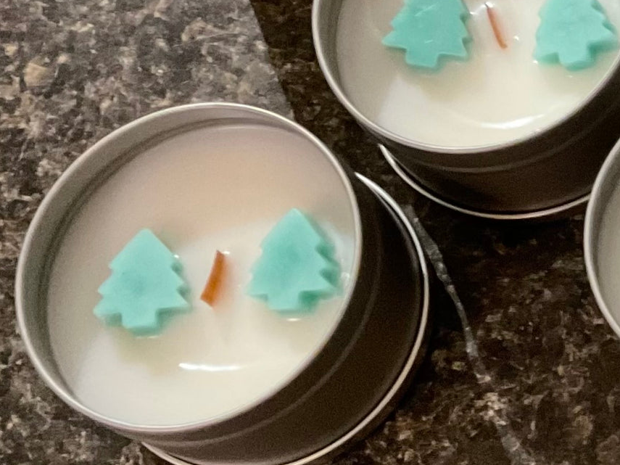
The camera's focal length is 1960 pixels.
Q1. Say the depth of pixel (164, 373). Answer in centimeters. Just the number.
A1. 45.4

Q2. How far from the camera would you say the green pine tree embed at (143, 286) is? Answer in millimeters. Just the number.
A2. 456

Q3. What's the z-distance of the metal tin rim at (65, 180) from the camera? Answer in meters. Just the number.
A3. 0.457

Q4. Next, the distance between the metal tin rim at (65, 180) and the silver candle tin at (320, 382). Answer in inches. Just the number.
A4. 3.3

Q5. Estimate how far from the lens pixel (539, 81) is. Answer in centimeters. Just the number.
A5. 47.0

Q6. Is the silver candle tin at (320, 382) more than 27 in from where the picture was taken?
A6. No

